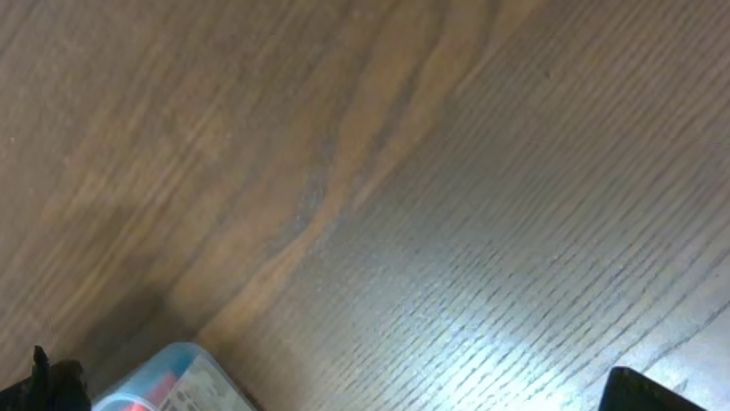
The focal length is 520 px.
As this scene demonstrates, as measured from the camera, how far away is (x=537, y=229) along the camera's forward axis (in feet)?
0.838

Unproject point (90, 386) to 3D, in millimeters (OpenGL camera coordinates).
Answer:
(-161, -106, -292)

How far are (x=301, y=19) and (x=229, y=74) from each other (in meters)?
0.044

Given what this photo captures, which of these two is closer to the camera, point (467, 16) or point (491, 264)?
point (467, 16)

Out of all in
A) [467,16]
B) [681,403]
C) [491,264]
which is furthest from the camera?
[491,264]

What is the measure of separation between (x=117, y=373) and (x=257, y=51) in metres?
0.197

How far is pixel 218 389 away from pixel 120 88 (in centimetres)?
16.3

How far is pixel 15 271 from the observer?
0.926 ft

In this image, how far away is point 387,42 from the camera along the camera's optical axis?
0.803ft

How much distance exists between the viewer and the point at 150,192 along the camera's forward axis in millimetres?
267

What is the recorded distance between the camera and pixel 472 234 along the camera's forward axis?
10.17 inches

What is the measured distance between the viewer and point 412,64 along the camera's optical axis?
0.806ft

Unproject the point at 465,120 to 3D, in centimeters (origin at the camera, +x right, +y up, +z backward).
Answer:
(4.7, 4.0, -24.9)

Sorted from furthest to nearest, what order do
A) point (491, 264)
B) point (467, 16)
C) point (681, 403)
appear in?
point (491, 264) > point (467, 16) > point (681, 403)

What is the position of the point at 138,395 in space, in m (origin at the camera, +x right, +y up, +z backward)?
(-0.102, -0.086, -0.227)

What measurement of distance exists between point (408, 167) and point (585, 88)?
88 mm

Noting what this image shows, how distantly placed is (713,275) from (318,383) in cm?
20.4

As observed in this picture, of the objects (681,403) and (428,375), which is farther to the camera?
(428,375)

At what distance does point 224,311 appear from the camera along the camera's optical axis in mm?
277

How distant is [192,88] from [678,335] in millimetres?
270

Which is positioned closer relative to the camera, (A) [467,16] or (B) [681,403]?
(B) [681,403]

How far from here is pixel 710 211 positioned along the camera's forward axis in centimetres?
24.8

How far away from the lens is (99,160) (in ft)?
0.873
